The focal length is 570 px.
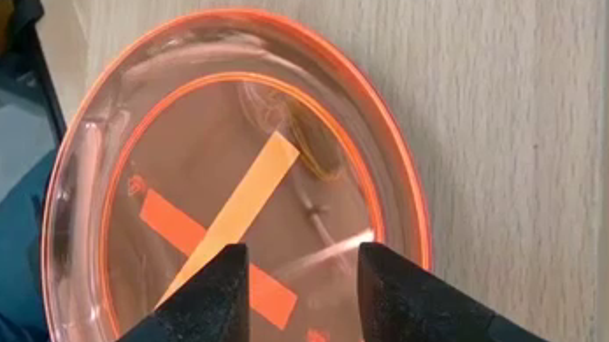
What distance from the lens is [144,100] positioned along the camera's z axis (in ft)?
0.667

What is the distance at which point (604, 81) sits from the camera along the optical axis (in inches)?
5.38

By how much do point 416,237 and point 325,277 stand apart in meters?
0.036

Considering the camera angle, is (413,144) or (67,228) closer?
(413,144)

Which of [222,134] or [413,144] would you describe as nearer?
[413,144]

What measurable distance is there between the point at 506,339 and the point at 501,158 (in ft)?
0.275

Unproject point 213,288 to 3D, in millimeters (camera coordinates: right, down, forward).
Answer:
(-13, 17, 83)

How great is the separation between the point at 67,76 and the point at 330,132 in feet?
1.299

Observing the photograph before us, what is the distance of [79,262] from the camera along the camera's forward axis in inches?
8.46

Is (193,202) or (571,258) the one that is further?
(193,202)

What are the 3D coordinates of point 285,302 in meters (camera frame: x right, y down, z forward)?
(-0.006, 0.040, 0.173)

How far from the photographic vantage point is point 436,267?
0.153 metres

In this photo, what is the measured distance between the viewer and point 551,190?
0.459 ft

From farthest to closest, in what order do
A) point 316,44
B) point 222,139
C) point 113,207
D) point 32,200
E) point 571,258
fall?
point 32,200 → point 113,207 → point 222,139 → point 316,44 → point 571,258

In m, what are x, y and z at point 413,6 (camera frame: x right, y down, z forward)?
(0.030, -0.046, 0.162)

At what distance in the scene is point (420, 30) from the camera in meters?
0.160

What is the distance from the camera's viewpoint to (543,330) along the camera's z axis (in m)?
0.139

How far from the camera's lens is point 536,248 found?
14.1cm

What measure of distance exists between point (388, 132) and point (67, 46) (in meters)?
0.430

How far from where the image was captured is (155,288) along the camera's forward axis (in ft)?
0.667

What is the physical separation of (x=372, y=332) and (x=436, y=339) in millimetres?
26

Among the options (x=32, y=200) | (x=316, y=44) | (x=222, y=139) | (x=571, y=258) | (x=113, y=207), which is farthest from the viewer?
(x=32, y=200)

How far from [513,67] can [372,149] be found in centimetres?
4.0
